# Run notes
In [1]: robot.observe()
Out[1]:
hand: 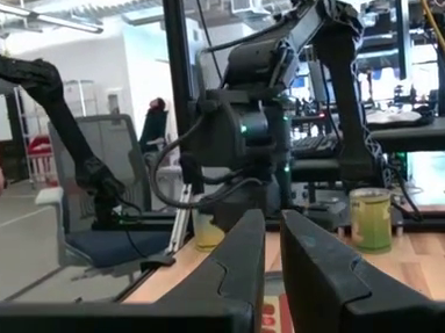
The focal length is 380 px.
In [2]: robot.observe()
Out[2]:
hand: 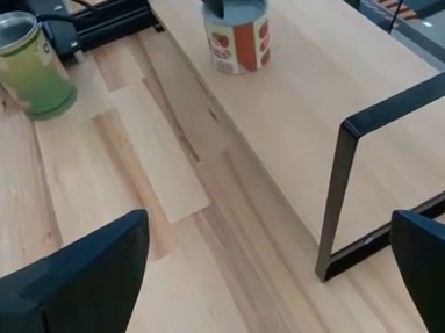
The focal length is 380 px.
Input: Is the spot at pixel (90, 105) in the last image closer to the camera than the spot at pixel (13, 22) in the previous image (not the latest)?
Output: Yes
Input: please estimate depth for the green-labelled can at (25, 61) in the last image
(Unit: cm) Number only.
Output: 39
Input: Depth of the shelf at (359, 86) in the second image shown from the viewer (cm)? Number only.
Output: 35
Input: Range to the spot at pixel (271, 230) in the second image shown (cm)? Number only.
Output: 33
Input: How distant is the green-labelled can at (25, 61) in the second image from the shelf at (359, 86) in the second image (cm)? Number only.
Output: 33
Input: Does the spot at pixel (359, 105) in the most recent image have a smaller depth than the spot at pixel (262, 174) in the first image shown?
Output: Yes
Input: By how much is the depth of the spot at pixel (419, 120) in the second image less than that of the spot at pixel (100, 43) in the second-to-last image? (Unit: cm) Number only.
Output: 372
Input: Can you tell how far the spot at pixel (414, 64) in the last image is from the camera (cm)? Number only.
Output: 36
